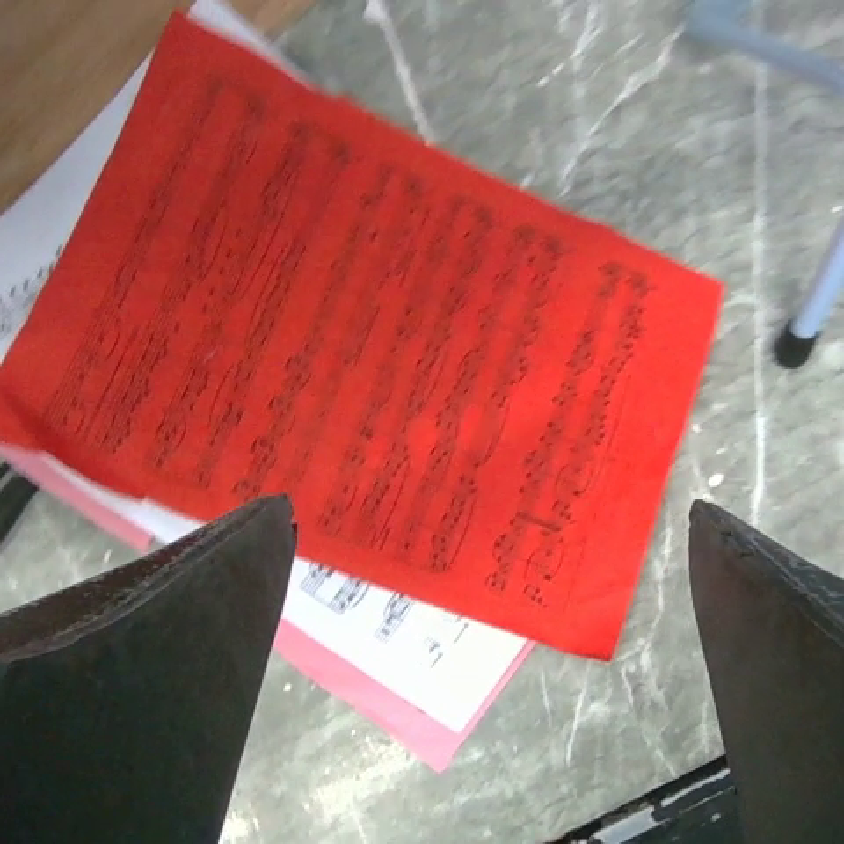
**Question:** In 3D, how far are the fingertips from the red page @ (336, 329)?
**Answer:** Approximately 9.2 inches.

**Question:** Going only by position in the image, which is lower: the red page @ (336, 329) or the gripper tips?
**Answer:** The gripper tips.

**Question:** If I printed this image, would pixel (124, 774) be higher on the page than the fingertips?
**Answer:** No.

